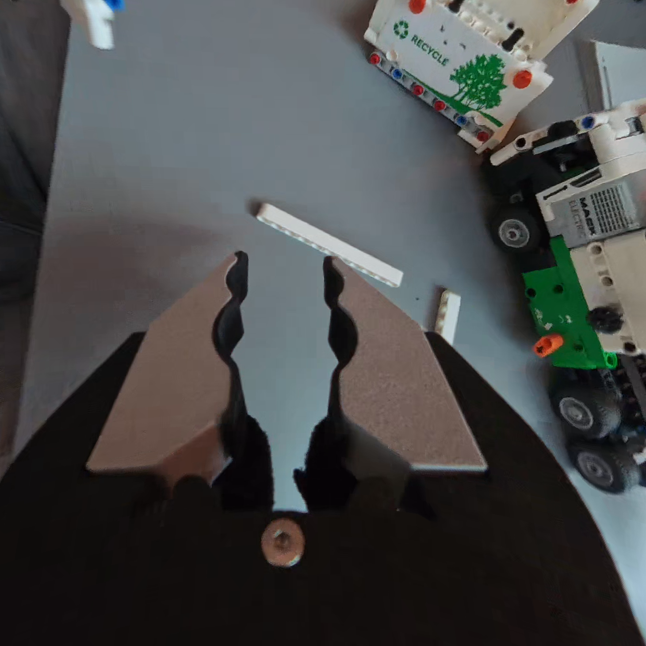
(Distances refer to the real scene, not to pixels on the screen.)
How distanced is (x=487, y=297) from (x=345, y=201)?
0.11 metres

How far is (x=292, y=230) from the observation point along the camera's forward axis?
18.4 cm

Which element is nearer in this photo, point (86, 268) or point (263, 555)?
point (263, 555)

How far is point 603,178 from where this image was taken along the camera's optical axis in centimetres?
16.8

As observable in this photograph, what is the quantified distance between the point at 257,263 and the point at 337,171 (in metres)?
0.07

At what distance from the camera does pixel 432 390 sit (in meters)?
0.08

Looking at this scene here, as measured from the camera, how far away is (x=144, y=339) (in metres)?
0.09

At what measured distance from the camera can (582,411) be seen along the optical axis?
8.70 inches

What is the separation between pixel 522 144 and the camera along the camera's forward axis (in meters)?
0.20

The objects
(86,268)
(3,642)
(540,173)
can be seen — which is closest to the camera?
(3,642)

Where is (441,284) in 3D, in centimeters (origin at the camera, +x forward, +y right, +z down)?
(21.9, 6.8, -2.4)

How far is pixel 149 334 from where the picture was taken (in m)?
0.09

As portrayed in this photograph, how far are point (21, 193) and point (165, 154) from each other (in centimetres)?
18.5

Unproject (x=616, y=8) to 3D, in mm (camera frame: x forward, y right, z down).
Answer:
(285, 228, -249)

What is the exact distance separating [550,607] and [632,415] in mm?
224

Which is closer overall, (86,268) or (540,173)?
(86,268)

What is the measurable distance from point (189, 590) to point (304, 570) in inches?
0.59

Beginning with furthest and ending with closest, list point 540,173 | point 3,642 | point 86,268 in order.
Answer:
point 540,173
point 86,268
point 3,642

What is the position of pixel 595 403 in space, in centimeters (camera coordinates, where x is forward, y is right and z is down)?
(21.3, 14.5, 4.1)

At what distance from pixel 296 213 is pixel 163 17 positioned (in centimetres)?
12.6

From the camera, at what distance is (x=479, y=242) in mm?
230

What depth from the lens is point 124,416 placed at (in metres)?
0.07
